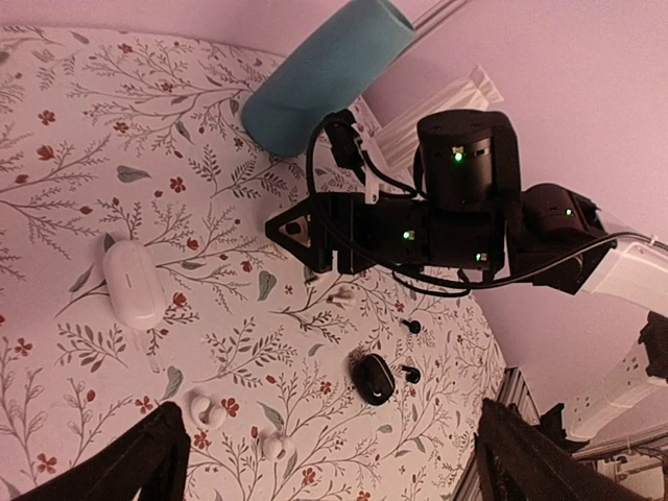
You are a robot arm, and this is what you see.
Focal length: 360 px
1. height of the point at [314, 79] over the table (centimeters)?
11.1
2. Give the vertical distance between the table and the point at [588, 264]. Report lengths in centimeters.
24.7
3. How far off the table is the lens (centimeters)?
25.9
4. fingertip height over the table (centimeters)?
18.0
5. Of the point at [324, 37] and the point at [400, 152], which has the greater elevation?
point at [324, 37]
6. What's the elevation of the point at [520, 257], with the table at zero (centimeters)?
20.5
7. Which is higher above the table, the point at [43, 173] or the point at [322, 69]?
point at [322, 69]
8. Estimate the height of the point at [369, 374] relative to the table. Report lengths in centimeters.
1.9
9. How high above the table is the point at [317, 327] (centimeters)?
0.0
